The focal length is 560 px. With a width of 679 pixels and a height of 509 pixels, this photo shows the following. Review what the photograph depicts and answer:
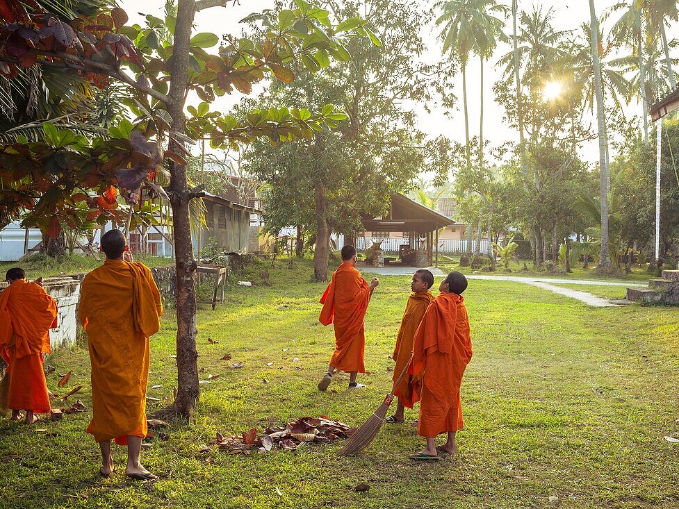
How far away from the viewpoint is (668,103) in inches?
539

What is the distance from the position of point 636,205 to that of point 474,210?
1100 centimetres

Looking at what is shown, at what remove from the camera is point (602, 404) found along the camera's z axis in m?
6.50

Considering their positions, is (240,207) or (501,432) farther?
(240,207)

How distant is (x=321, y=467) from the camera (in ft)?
15.4

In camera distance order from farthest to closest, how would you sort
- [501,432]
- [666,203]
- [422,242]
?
[422,242] > [666,203] > [501,432]

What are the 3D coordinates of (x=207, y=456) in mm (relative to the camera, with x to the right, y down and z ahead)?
(-1146, 1754, 4875)

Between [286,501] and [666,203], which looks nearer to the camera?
[286,501]

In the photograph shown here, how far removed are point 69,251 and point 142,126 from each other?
35.1 ft

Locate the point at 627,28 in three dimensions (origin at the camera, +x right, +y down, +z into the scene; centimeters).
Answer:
(1664, -1310, 3258)

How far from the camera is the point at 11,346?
5763 mm

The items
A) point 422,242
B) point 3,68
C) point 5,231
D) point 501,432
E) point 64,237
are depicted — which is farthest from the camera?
point 422,242

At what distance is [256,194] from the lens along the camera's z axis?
42.1m

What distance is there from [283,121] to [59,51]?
2.25 meters

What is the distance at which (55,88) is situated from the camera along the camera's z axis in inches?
213

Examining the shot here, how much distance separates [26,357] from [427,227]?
28818 mm

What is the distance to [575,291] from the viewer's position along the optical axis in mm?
18509

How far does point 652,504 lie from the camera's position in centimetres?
401

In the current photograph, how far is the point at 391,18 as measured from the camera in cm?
2074

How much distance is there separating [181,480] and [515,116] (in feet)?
98.3

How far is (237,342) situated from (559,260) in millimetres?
29816

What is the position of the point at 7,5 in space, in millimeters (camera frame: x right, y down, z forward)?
(-2216, -1663, 3753)

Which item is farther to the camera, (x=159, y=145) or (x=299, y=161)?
(x=299, y=161)
